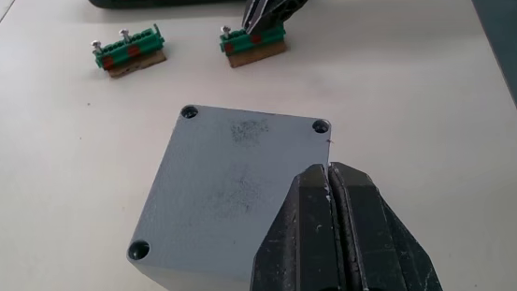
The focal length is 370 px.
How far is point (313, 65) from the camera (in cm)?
24.4
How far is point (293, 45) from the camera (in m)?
0.26
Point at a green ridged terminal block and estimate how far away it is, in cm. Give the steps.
Location: (137, 52)
Edges: (95, 60), (164, 39)
Size in the image = √((164 − 95)² + (60 − 39)²) = 72 px
True size ≈ 4.7 cm
Distance from the camera = focal length × true size / size in the image = 370 × 4.7 / 72 = 24.2 cm
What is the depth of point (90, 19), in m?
0.28
